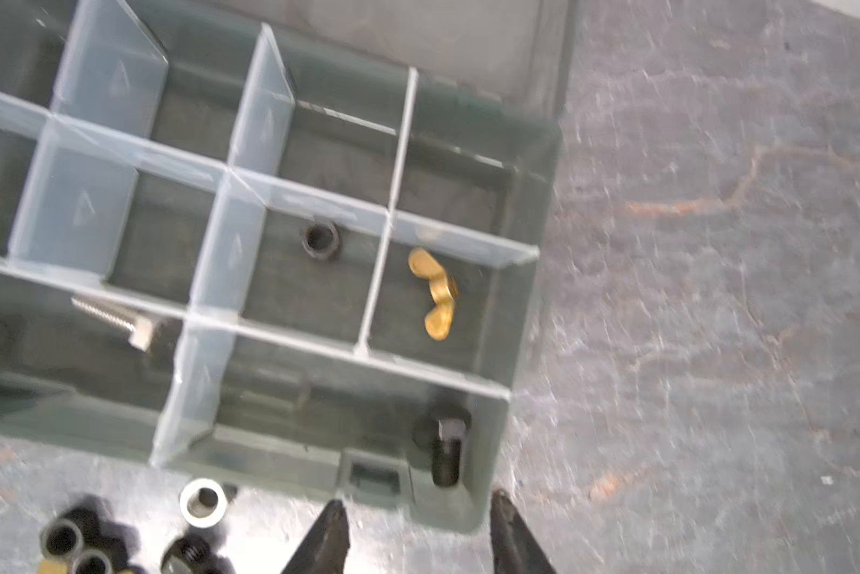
1. how far forward must the claw go to be level with the brass-gold wing nut at (443, 291)
(A) 4.9 inches
(B) 1.5 inches
(C) 2.7 inches
(D) 0.8 inches
A
2. I need the approach-axis distance from the fingertips to the short black screw at (448, 450).
(A) 1.7 inches
(B) 3.4 inches
B
3. How far must I translate sideways so my jaws align with the short black screw at (448, 450)?
Right by 0.7 inches
4. Quick one: lateral offset from the jaws to the brass-gold wing nut at (443, 291)?
Right by 0.6 inches
5. To center the black hex nut at (319, 240) on the gripper's axis, what sideways and vertical motion is required?
(A) right by 2.2 inches, then down by 1.2 inches
(B) left by 2.2 inches, then down by 1.2 inches
(C) right by 2.2 inches, then up by 1.2 inches
(D) left by 2.2 inches, then up by 1.2 inches
D
